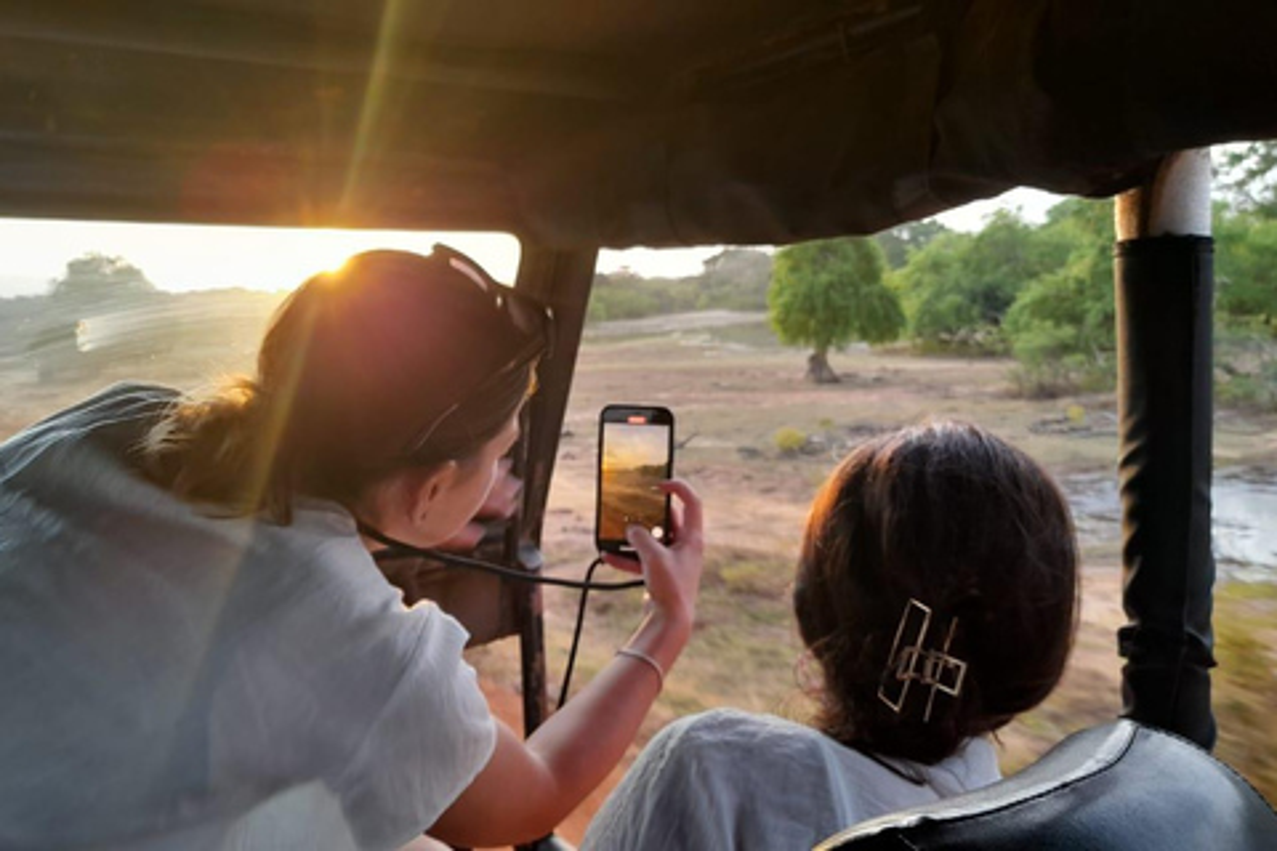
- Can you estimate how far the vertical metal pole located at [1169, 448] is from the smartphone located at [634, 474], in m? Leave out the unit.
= 0.52
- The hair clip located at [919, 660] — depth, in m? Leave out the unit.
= 0.98
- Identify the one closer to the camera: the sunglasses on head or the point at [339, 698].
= point at [339, 698]
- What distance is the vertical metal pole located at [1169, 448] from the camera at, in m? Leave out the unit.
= 1.25
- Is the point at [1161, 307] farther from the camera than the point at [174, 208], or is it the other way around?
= point at [174, 208]
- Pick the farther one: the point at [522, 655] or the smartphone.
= point at [522, 655]
